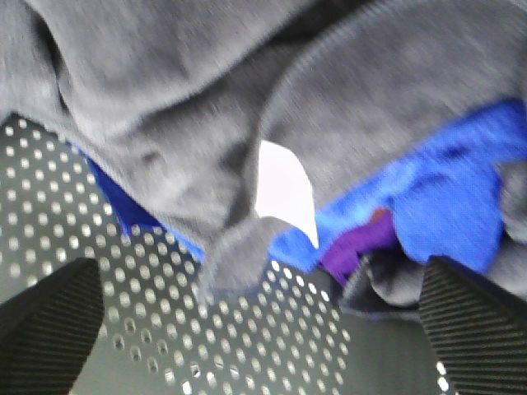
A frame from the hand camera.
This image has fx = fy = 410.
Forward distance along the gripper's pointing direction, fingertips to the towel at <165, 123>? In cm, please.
7.7 centimeters
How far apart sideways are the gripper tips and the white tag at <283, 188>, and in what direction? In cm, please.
right by 1.0 centimeters
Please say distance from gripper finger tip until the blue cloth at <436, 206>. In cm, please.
11.8 centimeters
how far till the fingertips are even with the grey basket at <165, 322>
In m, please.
0.096 meters
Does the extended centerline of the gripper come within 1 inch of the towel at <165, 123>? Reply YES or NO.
NO
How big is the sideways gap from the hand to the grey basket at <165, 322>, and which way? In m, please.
left by 0.056 meters
